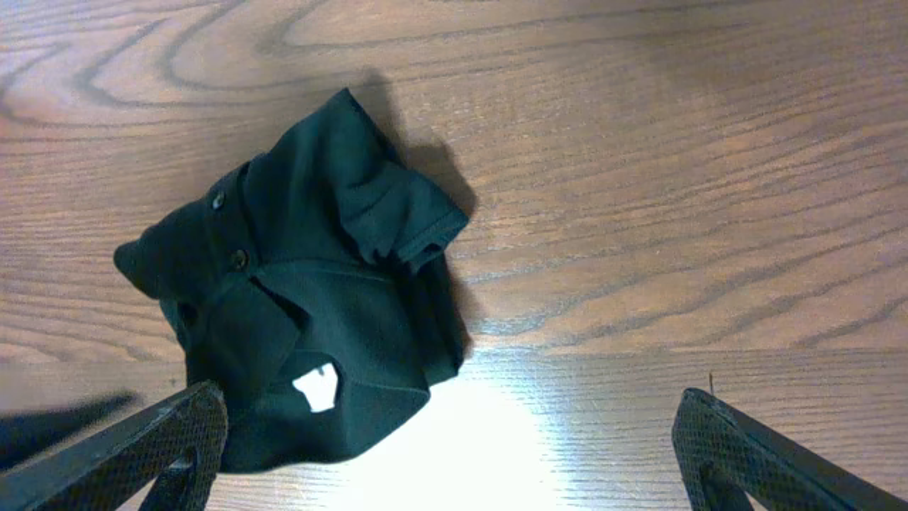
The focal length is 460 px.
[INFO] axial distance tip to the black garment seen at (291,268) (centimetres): 17.1
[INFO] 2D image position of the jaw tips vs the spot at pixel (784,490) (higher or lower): higher
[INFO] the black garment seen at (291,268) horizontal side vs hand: left
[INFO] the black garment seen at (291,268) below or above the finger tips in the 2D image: above
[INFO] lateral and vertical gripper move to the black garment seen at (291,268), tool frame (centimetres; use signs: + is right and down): [-9.4, 5.0]
